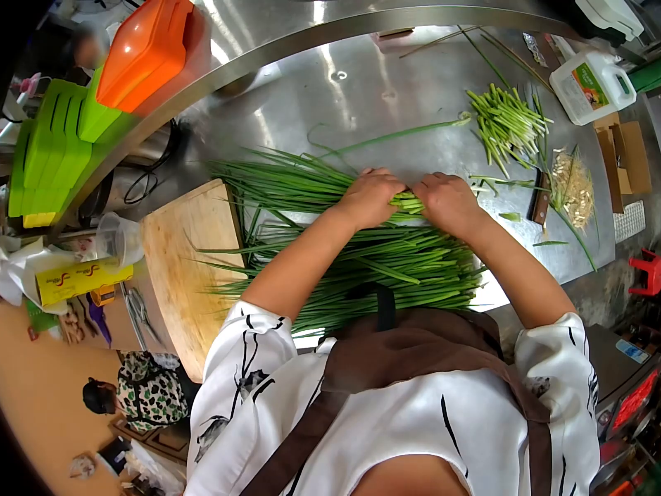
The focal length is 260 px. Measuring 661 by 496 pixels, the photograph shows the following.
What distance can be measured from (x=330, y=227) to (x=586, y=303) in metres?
2.13

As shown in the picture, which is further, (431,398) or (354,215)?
(354,215)

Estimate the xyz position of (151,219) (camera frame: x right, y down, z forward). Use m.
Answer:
(-0.494, -0.078, 0.571)

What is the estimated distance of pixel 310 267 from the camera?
0.34 m

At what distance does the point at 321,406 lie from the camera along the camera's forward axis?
186mm

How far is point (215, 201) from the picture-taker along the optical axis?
516 millimetres

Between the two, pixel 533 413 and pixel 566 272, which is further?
pixel 566 272

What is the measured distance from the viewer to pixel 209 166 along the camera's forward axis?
572 millimetres

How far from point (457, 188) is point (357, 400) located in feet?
1.01

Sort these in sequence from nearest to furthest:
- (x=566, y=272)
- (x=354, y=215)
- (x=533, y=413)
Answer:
(x=533, y=413), (x=354, y=215), (x=566, y=272)

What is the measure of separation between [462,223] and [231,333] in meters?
0.33

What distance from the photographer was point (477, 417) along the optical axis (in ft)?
0.52

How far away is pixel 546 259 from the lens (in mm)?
422

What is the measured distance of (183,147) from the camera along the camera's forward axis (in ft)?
1.92

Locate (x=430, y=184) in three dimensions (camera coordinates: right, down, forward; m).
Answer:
(0.150, -0.097, 0.356)

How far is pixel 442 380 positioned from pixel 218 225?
50.4 cm

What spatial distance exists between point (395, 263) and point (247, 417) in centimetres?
35.4

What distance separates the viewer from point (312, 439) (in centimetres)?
16.1

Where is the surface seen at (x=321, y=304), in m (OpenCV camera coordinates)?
(-0.017, 0.105, 0.464)

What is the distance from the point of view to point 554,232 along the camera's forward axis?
40.7cm

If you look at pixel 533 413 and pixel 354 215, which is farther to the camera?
pixel 354 215

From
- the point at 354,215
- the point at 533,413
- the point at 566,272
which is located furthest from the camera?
the point at 566,272

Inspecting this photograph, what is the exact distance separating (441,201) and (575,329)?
26.4cm
